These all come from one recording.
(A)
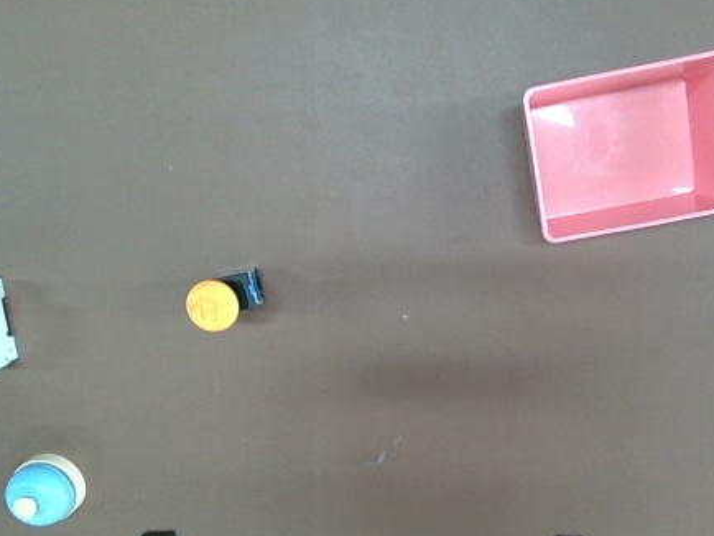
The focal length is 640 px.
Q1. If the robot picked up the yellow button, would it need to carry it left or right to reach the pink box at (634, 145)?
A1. right

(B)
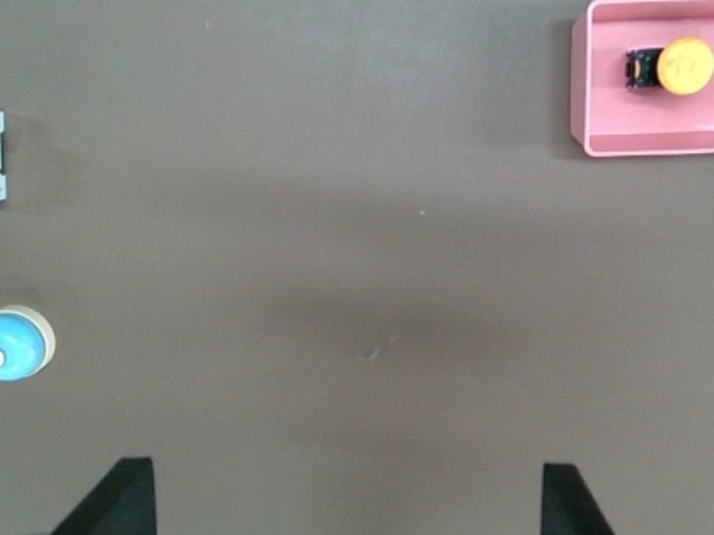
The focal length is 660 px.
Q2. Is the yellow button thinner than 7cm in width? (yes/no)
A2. yes

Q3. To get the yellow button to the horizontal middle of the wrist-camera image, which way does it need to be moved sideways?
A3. left

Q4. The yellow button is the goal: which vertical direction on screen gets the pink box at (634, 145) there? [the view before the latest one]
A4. down

